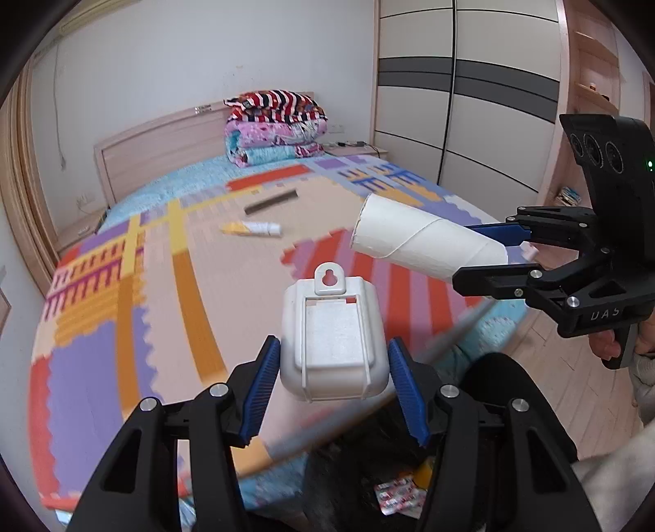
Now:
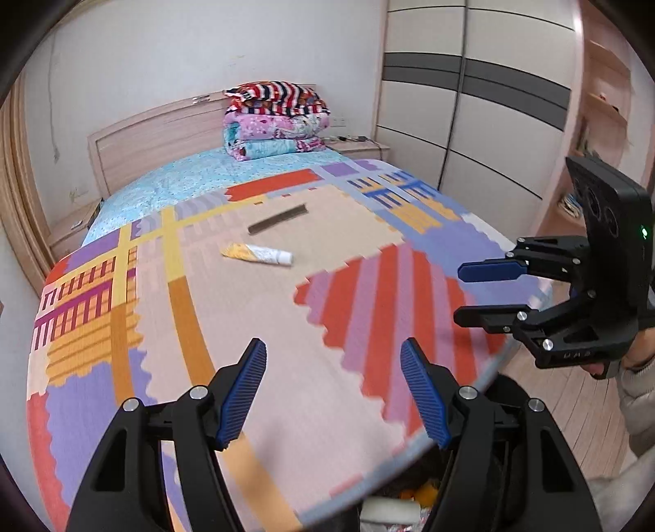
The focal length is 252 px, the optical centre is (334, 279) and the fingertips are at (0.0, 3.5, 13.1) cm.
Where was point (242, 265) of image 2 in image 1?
[238, 238]
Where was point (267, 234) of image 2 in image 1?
[262, 214]
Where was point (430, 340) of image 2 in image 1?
[406, 297]
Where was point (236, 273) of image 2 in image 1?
[233, 244]
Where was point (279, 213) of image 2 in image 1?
[272, 197]
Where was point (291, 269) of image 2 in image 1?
[280, 239]
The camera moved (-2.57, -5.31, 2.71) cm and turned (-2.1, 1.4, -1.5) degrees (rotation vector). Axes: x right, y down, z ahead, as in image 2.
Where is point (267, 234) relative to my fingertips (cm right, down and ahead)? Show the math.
In image 1: (262, 214)
Lens distortion: too large to triangulate
Depth by eye: about 32.7 cm
Right of the camera: about -8.9 cm
Down from the camera: about -6.2 cm
From the fingertips = (right, down, depth) - fingertips = (-8.9, -6.2, 32.7) - (0.0, 3.5, 13.1) = (-8.9, -9.7, 19.6) cm
Would closing now pinch that exact spot? no
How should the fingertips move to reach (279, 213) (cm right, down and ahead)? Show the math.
In image 1: (272, 197)
Lens distortion: too large to triangulate
Depth by eye: about 34.1 cm
Right of the camera: about -7.7 cm
Down from the camera: about -9.3 cm
From the fingertips = (right, down, depth) - fingertips = (-7.7, -9.3, 34.1) - (0.0, 3.5, 13.1) = (-7.7, -12.8, 21.0) cm
Would closing now pinch that exact spot? no
